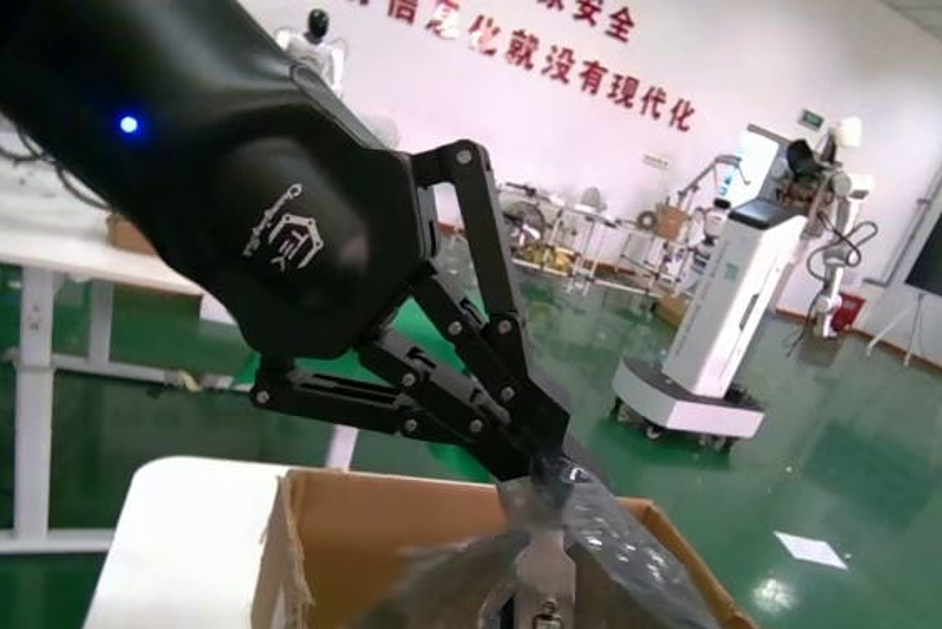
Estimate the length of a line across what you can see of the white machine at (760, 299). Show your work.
Physical span ≈ 133.5 cm
Edge pixels: (664, 430), (851, 176)
Span in pixels = √((851 − 664)² + (430 − 176)²) = 315 px
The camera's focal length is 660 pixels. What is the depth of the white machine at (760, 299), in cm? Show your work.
Distance = focal length × physical span ÷ span in pixels = 660 × 133.5 ÷ 315 = 279.7 cm
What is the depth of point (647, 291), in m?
5.853
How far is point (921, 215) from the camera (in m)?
6.520
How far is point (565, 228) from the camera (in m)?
5.749
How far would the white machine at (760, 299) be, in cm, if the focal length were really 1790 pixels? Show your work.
Distance = focal length × physical span ÷ span in pixels = 1790 × 133.5 ÷ 315 = 758.6 cm
